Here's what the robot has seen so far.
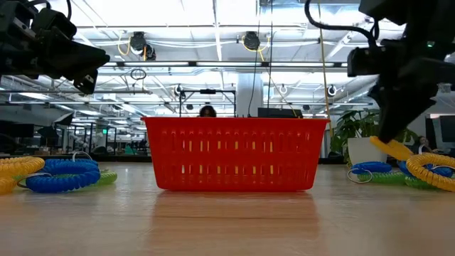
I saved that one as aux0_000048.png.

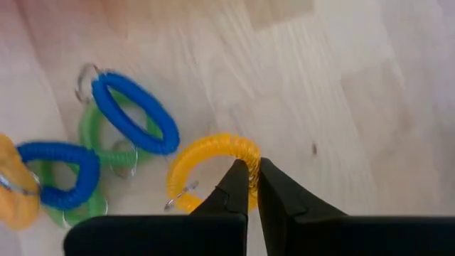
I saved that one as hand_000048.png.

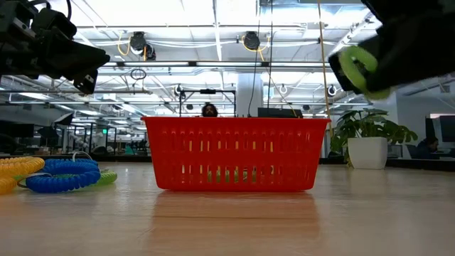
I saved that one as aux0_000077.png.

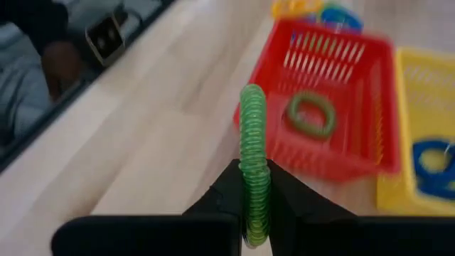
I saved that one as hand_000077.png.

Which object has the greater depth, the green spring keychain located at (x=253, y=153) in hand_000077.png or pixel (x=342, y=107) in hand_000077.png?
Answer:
pixel (x=342, y=107) in hand_000077.png
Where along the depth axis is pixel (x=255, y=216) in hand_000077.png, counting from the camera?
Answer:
82 millimeters
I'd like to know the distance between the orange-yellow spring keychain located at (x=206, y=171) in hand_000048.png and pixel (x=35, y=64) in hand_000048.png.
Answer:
128 millimeters
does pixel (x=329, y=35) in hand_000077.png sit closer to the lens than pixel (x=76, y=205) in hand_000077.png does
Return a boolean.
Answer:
false
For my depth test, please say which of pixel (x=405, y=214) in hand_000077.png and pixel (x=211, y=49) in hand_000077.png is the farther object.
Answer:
pixel (x=211, y=49) in hand_000077.png
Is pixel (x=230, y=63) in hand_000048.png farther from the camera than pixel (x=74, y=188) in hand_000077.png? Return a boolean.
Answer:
false
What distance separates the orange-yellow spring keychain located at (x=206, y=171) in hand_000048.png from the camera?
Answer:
151 millimeters
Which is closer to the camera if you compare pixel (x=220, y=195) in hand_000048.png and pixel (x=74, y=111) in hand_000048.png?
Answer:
pixel (x=220, y=195) in hand_000048.png
